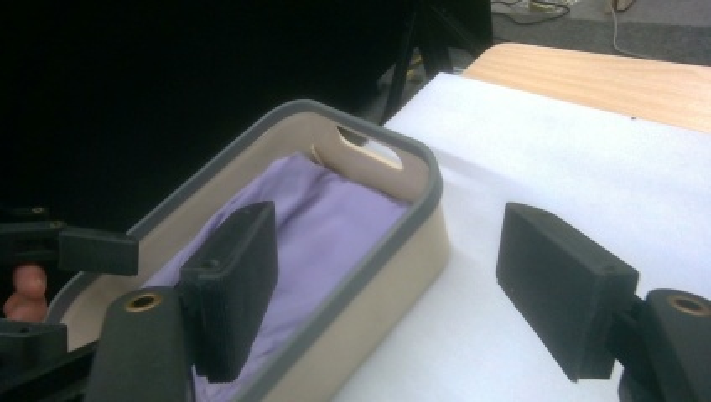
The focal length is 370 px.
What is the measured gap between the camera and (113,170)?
927mm

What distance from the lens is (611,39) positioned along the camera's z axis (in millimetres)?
1296

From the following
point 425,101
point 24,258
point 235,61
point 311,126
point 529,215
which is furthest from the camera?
point 235,61

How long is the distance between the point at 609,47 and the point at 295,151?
4.648ft

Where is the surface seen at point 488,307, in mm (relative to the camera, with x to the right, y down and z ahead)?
(88, 70, 240)

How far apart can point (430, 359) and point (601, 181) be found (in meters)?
0.177

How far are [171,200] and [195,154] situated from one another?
830 mm

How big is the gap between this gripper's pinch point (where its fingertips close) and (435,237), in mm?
127

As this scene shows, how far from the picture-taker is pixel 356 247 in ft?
0.945

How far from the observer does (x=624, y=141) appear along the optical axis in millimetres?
276

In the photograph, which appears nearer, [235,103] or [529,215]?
[529,215]

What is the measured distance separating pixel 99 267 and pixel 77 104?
821 millimetres

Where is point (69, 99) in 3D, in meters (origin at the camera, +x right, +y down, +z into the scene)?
(-0.637, -0.226, 0.807)

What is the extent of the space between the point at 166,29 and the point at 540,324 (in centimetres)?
102.5

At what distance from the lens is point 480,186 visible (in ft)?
0.989

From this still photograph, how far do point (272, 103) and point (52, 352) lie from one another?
3.672 ft

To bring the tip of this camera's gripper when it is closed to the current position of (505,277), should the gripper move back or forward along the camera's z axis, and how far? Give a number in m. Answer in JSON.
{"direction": "back", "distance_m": 0.019}

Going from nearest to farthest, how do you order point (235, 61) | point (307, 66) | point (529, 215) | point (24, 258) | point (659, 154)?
point (529, 215)
point (24, 258)
point (659, 154)
point (235, 61)
point (307, 66)

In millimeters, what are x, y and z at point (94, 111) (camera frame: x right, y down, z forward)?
(-610, -210, 848)

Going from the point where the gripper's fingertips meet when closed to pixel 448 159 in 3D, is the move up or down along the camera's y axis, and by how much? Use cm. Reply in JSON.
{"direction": "up", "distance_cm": 4.4}

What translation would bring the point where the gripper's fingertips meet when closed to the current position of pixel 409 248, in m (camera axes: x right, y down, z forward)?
(0.024, 0.022, 0.105)

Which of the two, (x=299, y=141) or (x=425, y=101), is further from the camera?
(x=425, y=101)

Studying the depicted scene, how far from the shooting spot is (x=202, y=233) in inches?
12.49

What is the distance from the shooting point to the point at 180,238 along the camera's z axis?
319 millimetres

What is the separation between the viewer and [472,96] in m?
0.375

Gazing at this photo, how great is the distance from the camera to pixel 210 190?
1.050ft

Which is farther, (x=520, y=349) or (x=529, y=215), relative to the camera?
(x=520, y=349)
